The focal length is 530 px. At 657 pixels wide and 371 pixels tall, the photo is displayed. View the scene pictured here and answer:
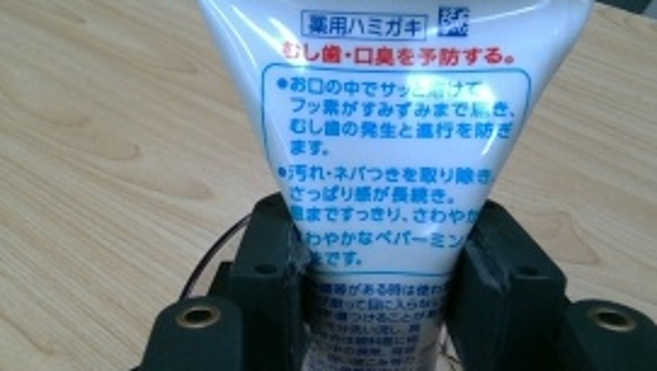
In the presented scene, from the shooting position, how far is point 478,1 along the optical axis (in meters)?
0.07

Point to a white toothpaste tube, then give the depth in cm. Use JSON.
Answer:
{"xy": [389, 122], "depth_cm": 7.7}

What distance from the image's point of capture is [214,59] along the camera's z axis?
1.028ft

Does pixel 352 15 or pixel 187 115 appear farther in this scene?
pixel 187 115

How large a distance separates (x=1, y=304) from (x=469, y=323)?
218 mm

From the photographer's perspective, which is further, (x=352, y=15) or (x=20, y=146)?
(x=20, y=146)

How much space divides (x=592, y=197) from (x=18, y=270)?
10.25 inches

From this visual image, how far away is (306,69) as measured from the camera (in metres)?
0.08

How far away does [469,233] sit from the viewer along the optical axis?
0.09m

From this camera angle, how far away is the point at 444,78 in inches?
2.98

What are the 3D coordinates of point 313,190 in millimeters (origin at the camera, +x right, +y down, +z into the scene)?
(-2, 1, 80)

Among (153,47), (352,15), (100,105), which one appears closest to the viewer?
(352,15)

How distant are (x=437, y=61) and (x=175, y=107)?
23.8cm

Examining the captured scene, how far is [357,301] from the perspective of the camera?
84 millimetres

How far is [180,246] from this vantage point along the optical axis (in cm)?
23.6

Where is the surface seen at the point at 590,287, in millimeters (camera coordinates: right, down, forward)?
(106, 41, 211)

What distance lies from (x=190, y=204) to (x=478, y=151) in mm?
193

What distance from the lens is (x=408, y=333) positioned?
3.31 inches
